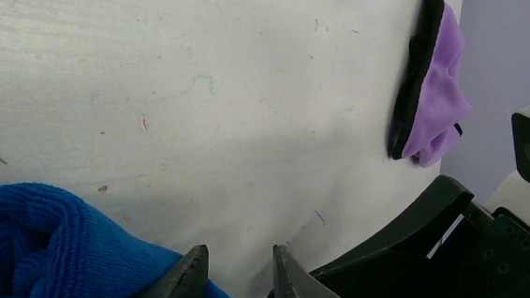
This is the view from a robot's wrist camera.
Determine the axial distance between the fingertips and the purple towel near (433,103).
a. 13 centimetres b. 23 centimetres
b
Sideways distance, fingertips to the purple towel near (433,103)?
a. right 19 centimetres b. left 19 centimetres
a
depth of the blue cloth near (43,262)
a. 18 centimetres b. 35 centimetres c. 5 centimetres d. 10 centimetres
d
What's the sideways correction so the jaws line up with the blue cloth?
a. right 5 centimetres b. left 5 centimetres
b
